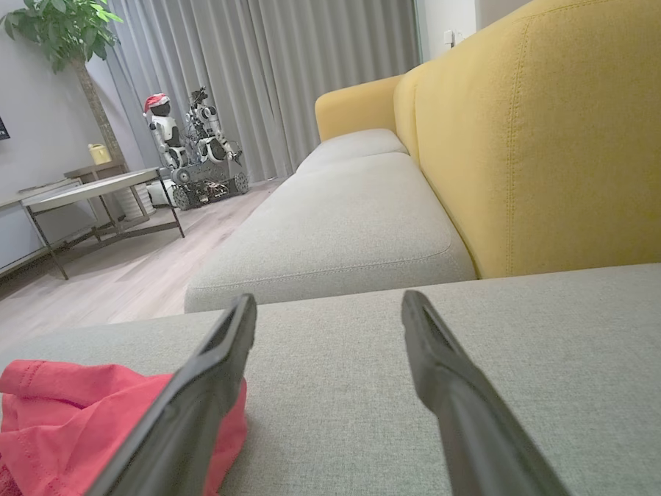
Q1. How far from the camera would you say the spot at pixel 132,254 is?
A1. 2310 millimetres, roughly.

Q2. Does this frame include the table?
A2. yes

